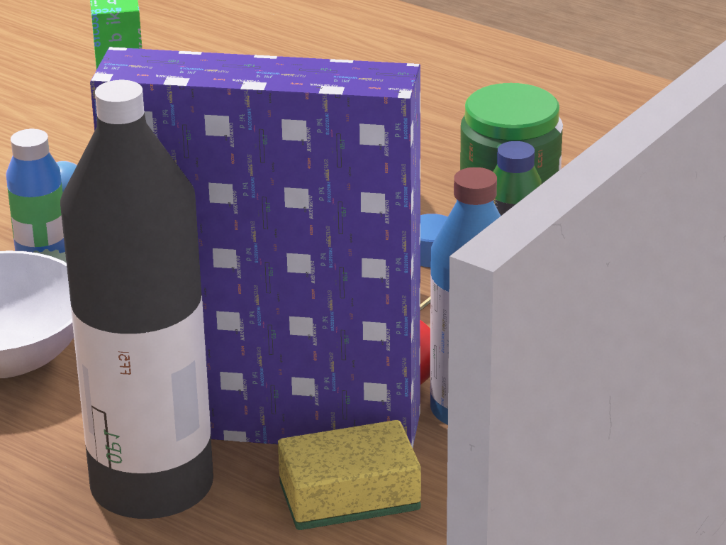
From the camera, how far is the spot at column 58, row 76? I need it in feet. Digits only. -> 6.7
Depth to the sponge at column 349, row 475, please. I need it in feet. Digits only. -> 4.7
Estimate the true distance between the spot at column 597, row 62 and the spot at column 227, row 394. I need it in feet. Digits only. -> 2.3
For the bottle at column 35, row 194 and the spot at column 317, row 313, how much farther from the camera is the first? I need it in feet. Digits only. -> 0.8
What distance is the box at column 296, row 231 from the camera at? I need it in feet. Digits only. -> 4.7
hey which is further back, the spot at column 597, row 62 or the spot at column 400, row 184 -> spot at column 597, row 62
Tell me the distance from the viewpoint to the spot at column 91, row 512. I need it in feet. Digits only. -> 4.8
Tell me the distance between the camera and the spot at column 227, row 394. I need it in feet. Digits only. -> 5.0
